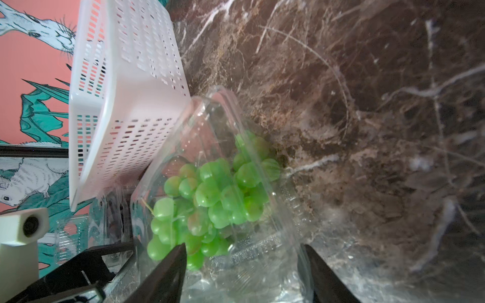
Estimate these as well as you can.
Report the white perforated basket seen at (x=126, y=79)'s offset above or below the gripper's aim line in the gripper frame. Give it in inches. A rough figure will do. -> Up by 3 in
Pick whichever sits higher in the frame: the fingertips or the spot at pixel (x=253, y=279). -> The fingertips
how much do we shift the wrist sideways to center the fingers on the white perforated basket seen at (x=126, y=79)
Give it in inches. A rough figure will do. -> Left by 4 in
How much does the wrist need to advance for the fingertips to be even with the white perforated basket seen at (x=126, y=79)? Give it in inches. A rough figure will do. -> About 4 in
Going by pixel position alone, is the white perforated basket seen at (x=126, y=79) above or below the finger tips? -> Above
